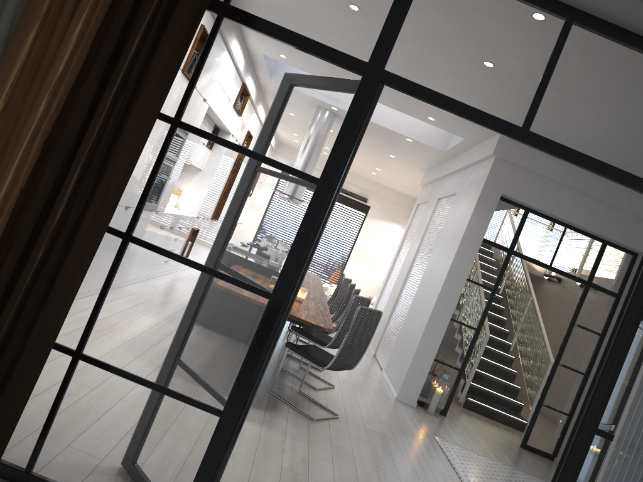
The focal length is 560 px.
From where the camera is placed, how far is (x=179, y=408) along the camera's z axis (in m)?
2.29

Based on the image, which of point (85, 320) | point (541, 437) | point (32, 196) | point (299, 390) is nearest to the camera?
point (32, 196)

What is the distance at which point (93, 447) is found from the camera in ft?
7.47

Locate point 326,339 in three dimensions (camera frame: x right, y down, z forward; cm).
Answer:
(5, 118, 583)

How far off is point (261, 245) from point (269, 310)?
0.89ft

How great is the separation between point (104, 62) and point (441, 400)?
18.5 ft

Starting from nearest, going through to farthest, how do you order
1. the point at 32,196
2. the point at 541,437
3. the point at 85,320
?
the point at 32,196, the point at 85,320, the point at 541,437

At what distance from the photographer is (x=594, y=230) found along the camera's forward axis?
6.55 meters

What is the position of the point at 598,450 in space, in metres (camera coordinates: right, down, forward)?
(1.15, 0.93, 2.32)

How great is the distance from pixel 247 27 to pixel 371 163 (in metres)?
10.0

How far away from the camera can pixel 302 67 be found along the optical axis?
2.32 m

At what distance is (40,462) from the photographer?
2.27 m

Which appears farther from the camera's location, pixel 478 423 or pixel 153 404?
pixel 478 423

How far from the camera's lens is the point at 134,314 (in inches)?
90.1

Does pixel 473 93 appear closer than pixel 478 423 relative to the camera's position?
Yes

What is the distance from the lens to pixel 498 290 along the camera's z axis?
418 inches

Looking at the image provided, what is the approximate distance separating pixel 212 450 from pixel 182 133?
1.31m

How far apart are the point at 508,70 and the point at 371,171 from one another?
1099 centimetres

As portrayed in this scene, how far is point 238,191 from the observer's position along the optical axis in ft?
7.56

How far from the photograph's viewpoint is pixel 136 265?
2291 millimetres

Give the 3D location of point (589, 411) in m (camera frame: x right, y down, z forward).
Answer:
(1.11, 0.77, 2.31)

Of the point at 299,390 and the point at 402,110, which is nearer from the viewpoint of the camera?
the point at 299,390

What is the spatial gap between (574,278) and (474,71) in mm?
5163
